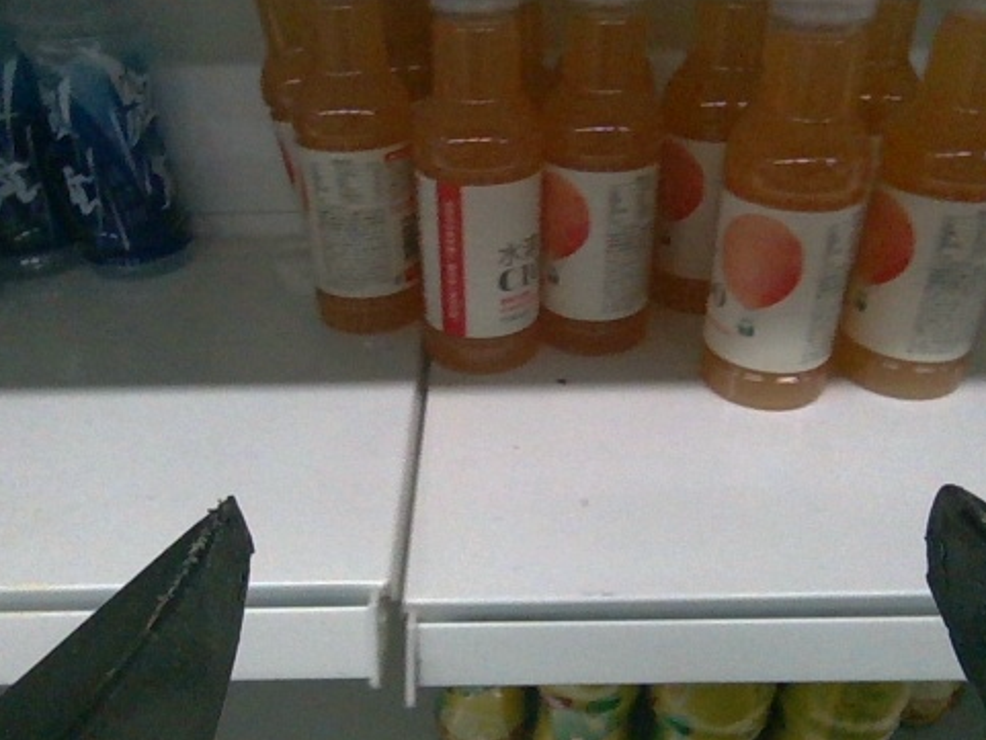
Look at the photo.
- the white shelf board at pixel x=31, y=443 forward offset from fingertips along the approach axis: 232 mm
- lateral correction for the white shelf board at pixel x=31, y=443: Left
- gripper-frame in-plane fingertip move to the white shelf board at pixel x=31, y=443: 231 mm to the left and 156 mm down
